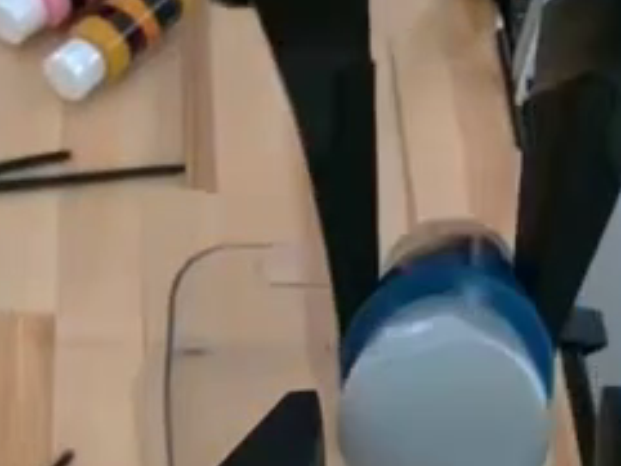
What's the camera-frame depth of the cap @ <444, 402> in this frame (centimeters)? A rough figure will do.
The camera is 10 cm from the cap @ <444, 402>.
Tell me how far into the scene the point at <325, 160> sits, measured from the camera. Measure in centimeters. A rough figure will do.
13 cm, roughly.
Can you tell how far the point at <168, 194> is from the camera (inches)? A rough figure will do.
Looks like 19 in.
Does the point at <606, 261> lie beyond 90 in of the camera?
No.
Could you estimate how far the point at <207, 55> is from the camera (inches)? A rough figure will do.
I'd estimate 21 in.
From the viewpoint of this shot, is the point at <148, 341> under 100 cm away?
Yes.
